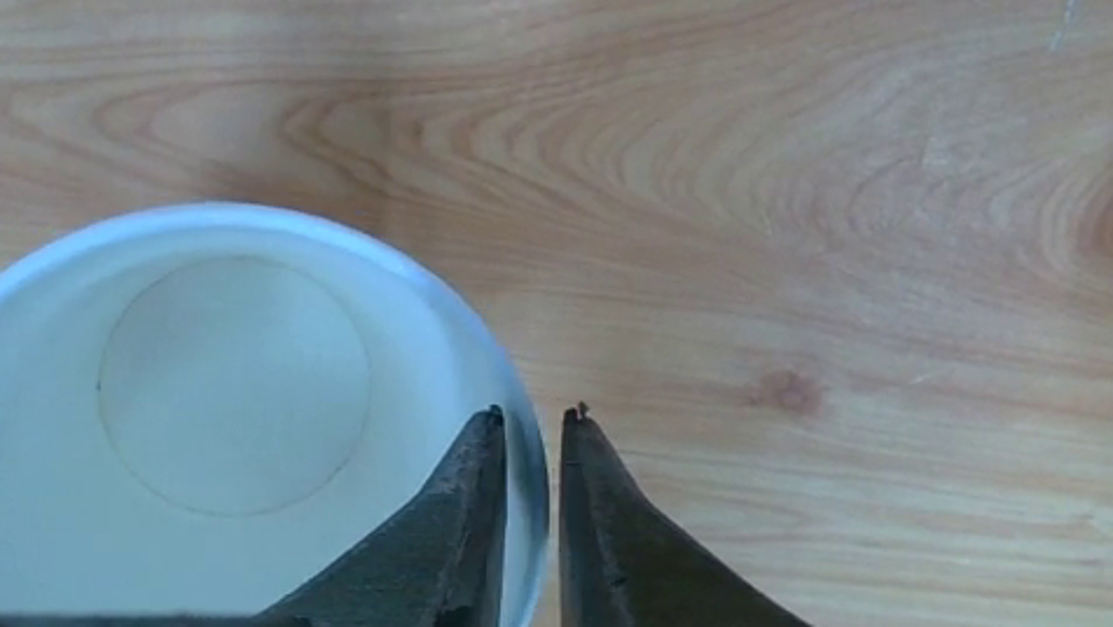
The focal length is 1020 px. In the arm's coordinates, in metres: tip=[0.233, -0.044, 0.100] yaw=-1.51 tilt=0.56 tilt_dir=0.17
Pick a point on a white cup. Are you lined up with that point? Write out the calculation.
White cup: pixel (190, 396)
Where the gripper would land: (559, 265)
Gap right in the image ≈ -0.062 m
Gap up in the image ≈ -0.007 m
Image right, in the arm's axes = (cos(yaw), sin(yaw)) = (cos(-1.51), sin(-1.51)) = (0.061, -0.998)
Image up, in the arm's axes = (-sin(yaw), cos(yaw)) = (0.998, 0.061)
Move = gap right × image right + gap up × image up = -0.062 × (0.061, -0.998) + (-0.007) × (0.998, 0.061) = (-0.011, 0.061) m
New position = tip + move = (0.233, -0.044) + (-0.011, 0.061) = (0.222, 0.017) m
Length of the move = √((-0.011)² + 0.061²) = 0.062 m
Lined up (within 0.02 m)? 0.062 ≥ 0.02, so no
